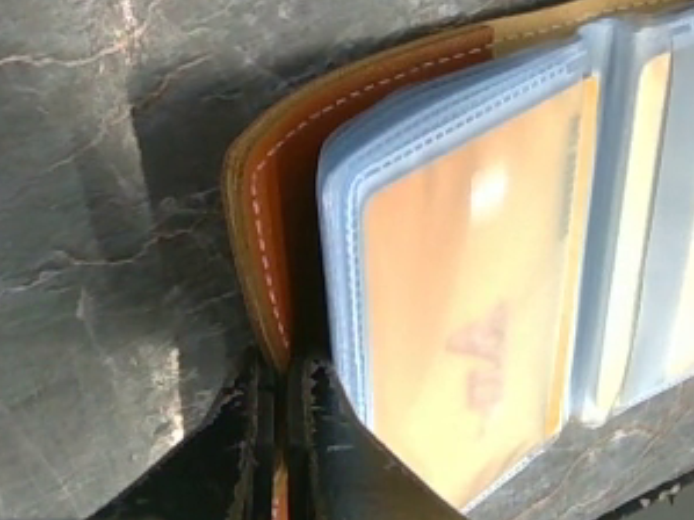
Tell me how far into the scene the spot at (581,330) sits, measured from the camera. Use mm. 187
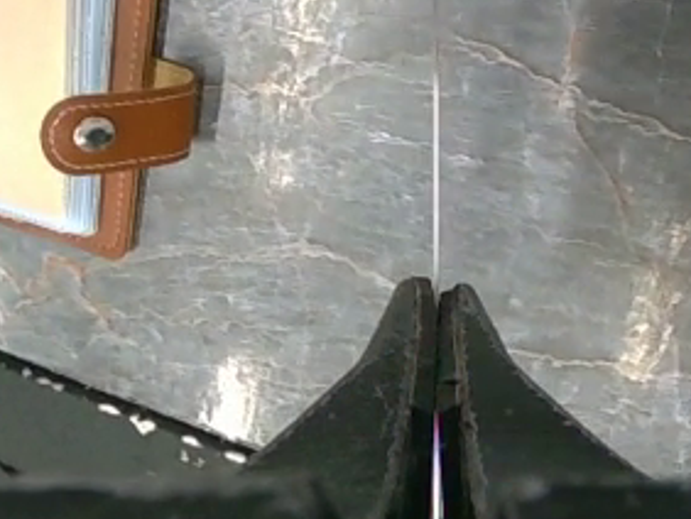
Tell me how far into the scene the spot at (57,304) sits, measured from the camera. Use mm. 307
